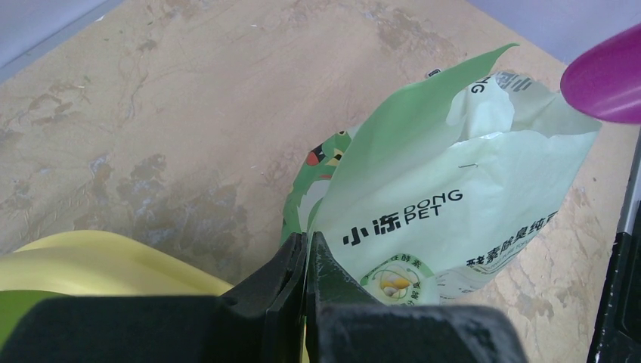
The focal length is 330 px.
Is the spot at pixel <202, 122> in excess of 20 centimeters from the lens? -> yes
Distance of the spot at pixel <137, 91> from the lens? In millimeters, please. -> about 371 millimeters
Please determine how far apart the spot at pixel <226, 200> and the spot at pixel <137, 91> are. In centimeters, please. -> about 16.7 centimeters
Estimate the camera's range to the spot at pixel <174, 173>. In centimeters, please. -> about 34.6 centimeters
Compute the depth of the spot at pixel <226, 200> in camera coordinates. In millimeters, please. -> about 346 millimeters
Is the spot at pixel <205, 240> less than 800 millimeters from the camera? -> yes
